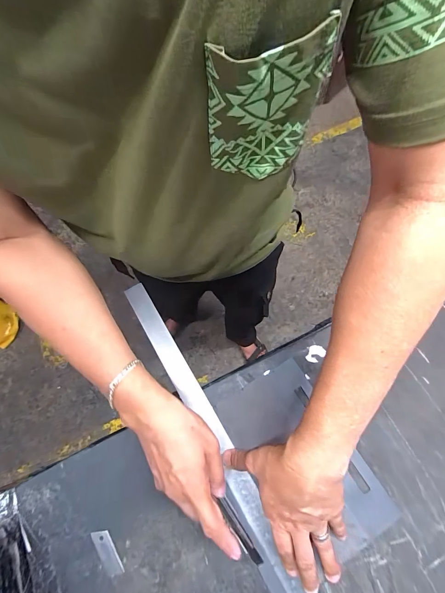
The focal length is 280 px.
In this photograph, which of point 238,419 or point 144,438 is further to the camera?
point 238,419

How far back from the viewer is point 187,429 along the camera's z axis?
294 millimetres

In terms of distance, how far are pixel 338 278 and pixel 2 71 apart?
1412mm

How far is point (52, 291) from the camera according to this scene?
290 mm

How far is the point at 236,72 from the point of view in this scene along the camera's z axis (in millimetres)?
156

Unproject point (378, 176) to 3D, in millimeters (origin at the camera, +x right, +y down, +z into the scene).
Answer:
(122, -93, 217)

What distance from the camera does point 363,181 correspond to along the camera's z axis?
5.090ft

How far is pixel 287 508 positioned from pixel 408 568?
0.621ft

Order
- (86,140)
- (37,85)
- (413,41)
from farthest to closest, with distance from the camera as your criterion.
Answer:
(86,140) → (37,85) → (413,41)

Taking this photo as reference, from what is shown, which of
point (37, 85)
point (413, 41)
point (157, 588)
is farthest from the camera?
point (157, 588)

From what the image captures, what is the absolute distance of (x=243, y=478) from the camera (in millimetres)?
356

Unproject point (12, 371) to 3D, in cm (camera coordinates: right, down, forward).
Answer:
(-100.4, 35.7, 132.9)

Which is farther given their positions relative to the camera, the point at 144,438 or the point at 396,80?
the point at 144,438

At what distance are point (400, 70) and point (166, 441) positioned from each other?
13.40 inches

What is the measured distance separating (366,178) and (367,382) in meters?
1.652

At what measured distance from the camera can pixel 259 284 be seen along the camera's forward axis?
2.541 ft

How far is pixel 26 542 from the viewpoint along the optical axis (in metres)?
0.342

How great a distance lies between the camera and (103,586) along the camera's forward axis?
32.5cm

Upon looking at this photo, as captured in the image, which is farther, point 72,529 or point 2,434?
point 2,434

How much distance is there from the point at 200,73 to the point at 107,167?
0.126m

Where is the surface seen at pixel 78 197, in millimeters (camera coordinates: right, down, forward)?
(-146, -100, 282)

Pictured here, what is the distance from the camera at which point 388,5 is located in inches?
5.53

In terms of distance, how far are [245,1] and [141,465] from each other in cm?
45.1
